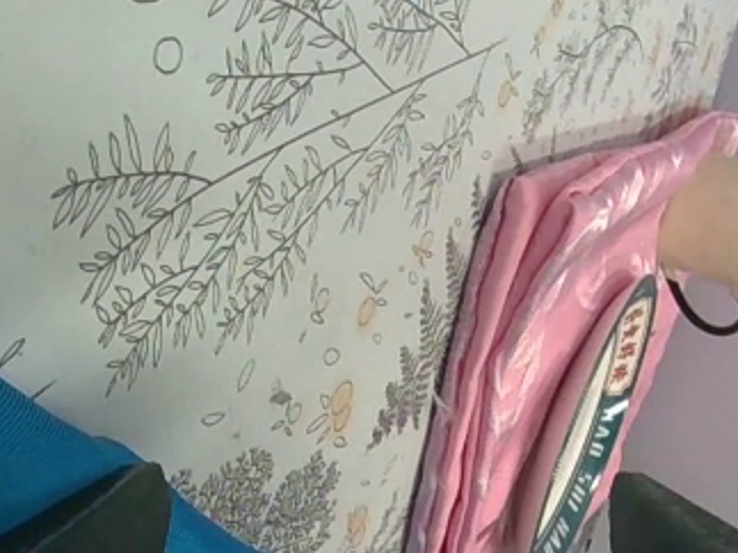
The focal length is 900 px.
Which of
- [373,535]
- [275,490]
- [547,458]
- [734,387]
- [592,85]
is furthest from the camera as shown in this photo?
[734,387]

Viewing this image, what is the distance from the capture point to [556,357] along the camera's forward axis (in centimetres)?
42.6

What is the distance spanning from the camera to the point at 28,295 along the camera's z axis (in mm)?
130

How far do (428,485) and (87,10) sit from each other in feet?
0.749

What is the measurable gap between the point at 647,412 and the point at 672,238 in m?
0.248

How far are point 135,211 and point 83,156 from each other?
16mm

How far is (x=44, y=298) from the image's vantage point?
0.435 ft

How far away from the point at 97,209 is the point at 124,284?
0.050ft

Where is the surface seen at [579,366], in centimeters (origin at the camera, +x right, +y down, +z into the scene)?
(10.5, 4.5, 44.2)

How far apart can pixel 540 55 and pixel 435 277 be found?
84 mm

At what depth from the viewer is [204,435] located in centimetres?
18.3

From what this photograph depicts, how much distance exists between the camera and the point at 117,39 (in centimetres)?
13.2

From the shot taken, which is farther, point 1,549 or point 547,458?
point 547,458

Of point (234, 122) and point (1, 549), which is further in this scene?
point (234, 122)

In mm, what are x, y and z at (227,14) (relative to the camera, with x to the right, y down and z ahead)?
(-23, -42, 152)

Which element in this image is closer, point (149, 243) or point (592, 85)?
point (149, 243)

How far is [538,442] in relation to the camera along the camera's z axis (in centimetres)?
43.9

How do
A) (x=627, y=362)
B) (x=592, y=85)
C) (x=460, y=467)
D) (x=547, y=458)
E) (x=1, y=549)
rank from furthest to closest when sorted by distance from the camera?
(x=627, y=362) > (x=547, y=458) > (x=592, y=85) > (x=460, y=467) > (x=1, y=549)

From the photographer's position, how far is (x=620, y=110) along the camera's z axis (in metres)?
0.421

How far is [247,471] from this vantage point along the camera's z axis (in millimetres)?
204

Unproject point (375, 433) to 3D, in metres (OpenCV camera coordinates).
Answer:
(0.002, 0.048, 0.269)

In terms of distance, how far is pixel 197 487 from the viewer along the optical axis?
0.610 feet

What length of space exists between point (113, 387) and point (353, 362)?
9.3 centimetres
